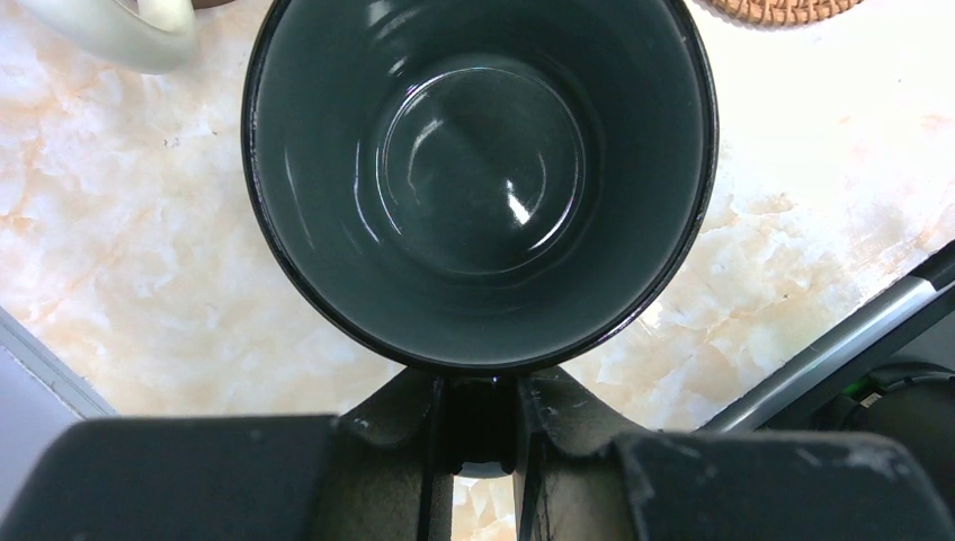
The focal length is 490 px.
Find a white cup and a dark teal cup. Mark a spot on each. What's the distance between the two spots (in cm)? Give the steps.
White cup: pixel (148, 40), depth ≈ 13.2 cm
Dark teal cup: pixel (479, 134), depth ≈ 13.0 cm
Offset across the image ≈ 9.5 cm
Depth offset = 13.2 − 13.0 = 0.2 cm
Distance = √(offset across the image² + depth offset²) = √(9.5² + 0.2²) = 9.5 cm
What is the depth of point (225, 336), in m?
0.203
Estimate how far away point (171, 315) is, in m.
0.201
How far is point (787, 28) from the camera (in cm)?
17.8
